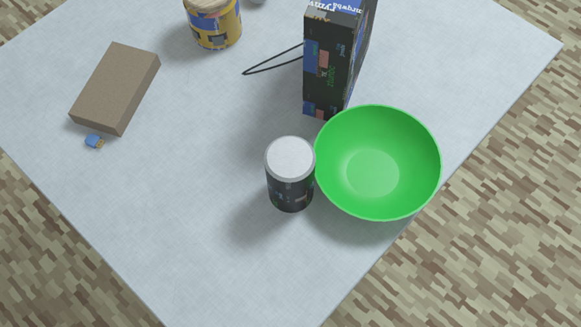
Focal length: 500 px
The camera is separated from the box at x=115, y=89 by 79.1 centimeters.
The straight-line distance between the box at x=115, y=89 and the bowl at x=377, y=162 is 42.4 centimeters.
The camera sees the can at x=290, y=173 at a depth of 62.4 centimeters.
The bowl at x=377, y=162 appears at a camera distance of 75.9 centimeters.
